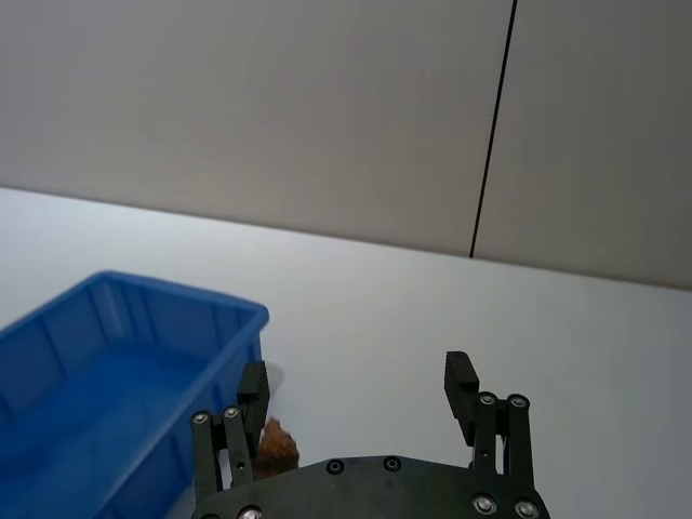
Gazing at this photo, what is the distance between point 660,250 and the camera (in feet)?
1.63

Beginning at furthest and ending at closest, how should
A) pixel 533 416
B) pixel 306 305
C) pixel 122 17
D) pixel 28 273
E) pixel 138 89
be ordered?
pixel 138 89 > pixel 122 17 > pixel 28 273 > pixel 306 305 > pixel 533 416

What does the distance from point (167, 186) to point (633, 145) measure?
0.63 m

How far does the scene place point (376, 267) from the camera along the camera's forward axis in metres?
0.54

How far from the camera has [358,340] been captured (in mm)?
424

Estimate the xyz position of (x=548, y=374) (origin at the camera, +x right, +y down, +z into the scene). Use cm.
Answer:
(18.5, 10.4, 38.4)

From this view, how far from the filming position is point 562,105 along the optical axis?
1.501 feet

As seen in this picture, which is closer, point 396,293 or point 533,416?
point 533,416

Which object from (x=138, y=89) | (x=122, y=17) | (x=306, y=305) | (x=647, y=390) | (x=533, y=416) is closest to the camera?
(x=533, y=416)

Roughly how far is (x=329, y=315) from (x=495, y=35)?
13.62 inches

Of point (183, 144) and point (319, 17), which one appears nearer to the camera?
point (319, 17)

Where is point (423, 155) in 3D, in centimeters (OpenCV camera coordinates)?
(9.9, -13.1, 53.2)

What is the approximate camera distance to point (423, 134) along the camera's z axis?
52.0 centimetres

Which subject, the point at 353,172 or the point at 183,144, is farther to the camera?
the point at 183,144

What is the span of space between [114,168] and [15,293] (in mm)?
274

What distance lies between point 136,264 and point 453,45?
1.519 ft

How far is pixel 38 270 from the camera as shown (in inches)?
20.88

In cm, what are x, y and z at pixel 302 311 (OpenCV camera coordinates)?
(-4.6, 5.6, 46.3)

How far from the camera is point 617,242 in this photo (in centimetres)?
50.9

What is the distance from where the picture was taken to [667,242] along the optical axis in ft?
1.61

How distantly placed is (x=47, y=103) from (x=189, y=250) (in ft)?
1.17

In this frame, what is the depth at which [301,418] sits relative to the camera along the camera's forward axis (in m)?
0.34

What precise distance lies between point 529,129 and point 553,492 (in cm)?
36.8
